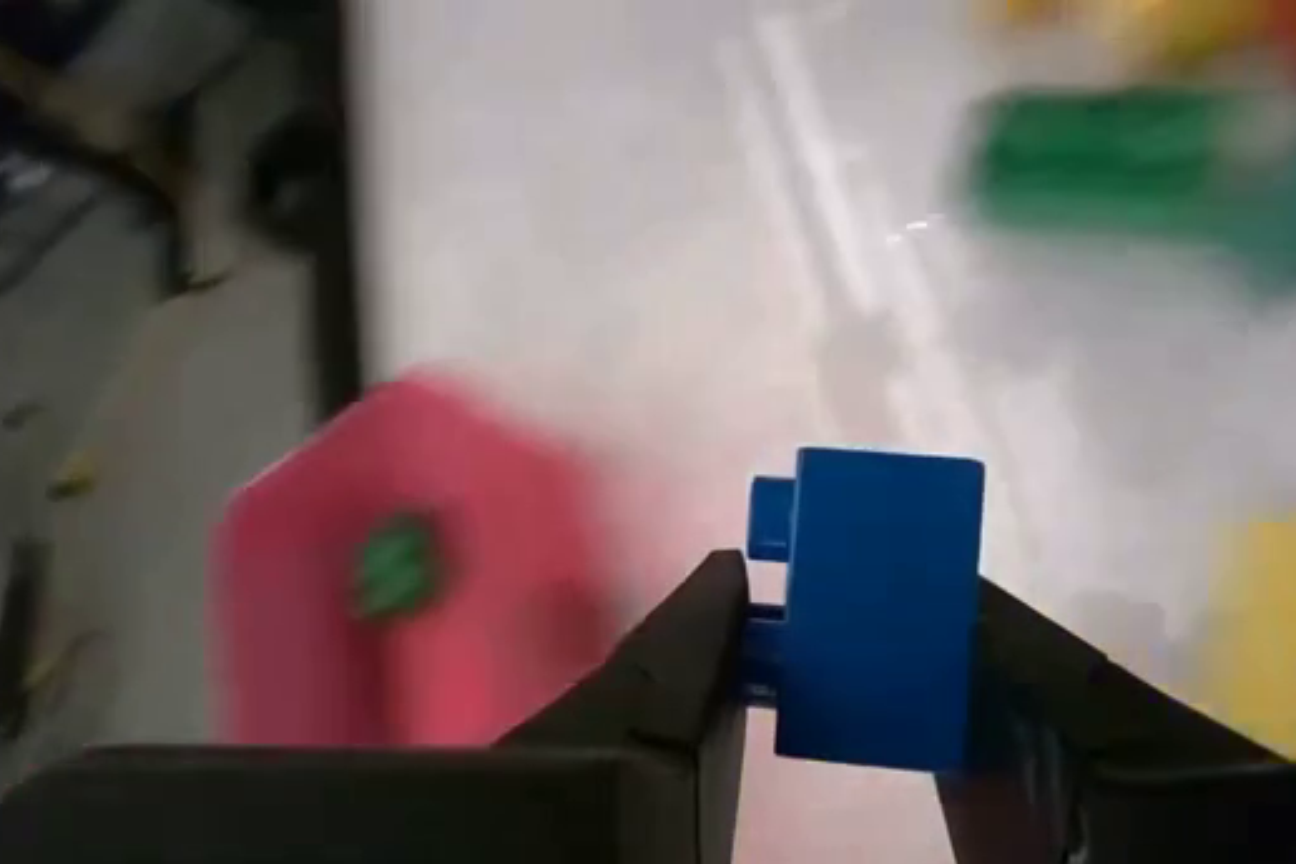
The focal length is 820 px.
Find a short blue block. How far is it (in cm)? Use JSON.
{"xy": [867, 639], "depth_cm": 8.1}
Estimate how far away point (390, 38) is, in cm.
44.1
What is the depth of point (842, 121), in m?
0.276
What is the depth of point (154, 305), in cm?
236.0
